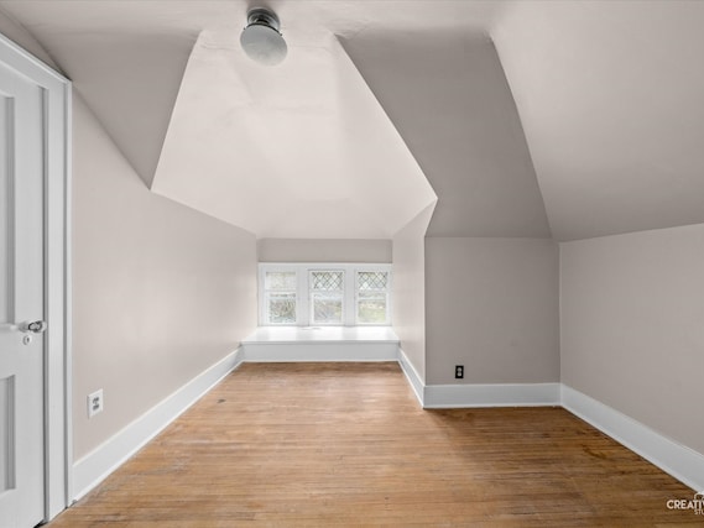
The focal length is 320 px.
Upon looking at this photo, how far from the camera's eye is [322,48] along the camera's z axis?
5.12 feet

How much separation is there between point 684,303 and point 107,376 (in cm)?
313

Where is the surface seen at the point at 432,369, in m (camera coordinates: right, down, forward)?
(0.66, 0.85, 2.58)

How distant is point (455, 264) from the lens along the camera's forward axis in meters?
2.61

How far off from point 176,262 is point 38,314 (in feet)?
3.66

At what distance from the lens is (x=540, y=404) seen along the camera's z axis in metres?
2.56

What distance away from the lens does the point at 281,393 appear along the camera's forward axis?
115 inches

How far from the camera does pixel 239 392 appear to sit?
2.96 meters

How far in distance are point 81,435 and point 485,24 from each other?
106 inches

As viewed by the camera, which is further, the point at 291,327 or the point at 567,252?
the point at 291,327

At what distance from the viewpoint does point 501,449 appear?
1.95 m

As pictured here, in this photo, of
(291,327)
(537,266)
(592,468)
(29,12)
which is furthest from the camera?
(291,327)

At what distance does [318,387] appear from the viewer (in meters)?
3.05

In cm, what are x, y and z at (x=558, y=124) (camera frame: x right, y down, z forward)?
(107, -72, 162)

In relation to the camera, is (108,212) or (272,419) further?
(272,419)

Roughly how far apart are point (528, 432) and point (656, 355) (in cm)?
90

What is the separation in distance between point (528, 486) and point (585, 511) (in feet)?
0.79

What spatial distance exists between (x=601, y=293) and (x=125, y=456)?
320 centimetres

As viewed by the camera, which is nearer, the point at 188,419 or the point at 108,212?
the point at 108,212

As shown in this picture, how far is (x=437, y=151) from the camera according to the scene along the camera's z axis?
1.95 m

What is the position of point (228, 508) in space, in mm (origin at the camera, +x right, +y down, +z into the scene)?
(-571, 1139, 1527)

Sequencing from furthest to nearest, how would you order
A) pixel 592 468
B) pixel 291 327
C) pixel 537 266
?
pixel 291 327
pixel 537 266
pixel 592 468

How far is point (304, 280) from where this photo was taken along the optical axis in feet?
15.8
